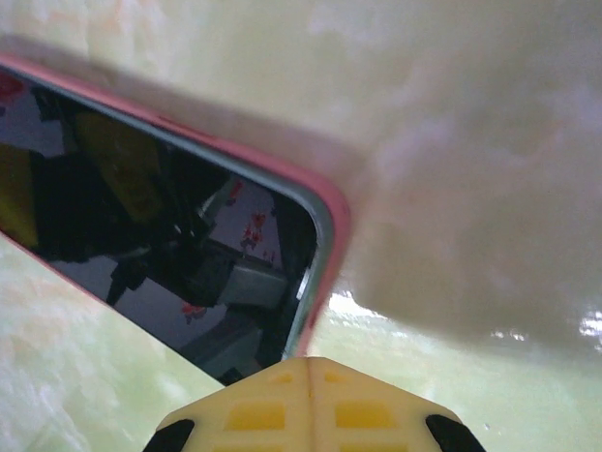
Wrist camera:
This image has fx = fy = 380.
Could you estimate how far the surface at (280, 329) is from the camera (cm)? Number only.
11.1
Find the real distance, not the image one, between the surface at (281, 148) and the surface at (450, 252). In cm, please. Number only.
5.3
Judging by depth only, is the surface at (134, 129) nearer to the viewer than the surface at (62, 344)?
yes
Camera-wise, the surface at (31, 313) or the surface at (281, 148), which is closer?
surface at (281, 148)
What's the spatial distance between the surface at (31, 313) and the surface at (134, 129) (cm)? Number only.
14.0
